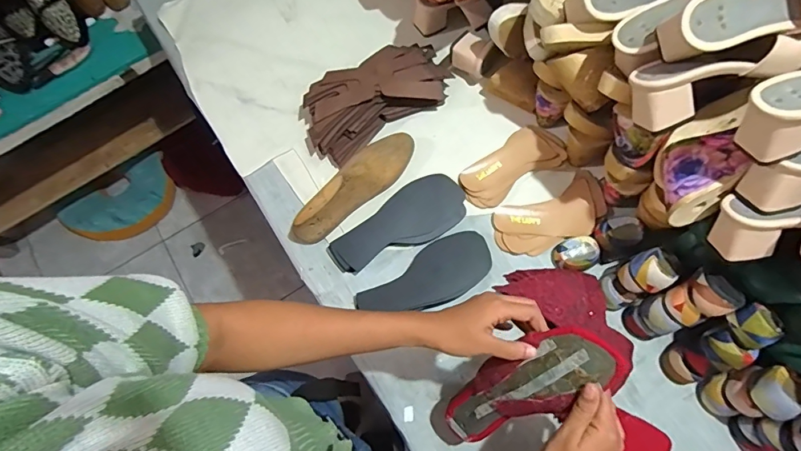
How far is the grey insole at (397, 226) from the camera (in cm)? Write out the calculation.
Edge pixels: (340, 269), (457, 184)
Actual size ≈ 22.8 cm
Apparent size = √((457 − 340)² + (269 − 184)²) = 145 px
Focal length ≈ 450 px
Distance = focal length × actual size / apparent size = 450 × 22.8 / 145 = 70.8 cm
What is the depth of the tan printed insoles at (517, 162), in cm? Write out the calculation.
Edge pixels: (466, 197), (559, 138)
Actual size ≈ 18.0 cm
Apparent size = √((559 − 466)² + (197 − 138)²) = 110 px
Distance = focal length × actual size / apparent size = 450 × 18.0 / 110 = 73.6 cm
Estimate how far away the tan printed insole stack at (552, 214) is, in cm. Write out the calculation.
Edge pixels: (495, 242), (602, 193)
Actual size ≈ 18.7 cm
Apparent size = √((602 − 495)² + (242 − 193)²) = 118 px
Distance = focal length × actual size / apparent size = 450 × 18.7 / 118 = 71.3 cm
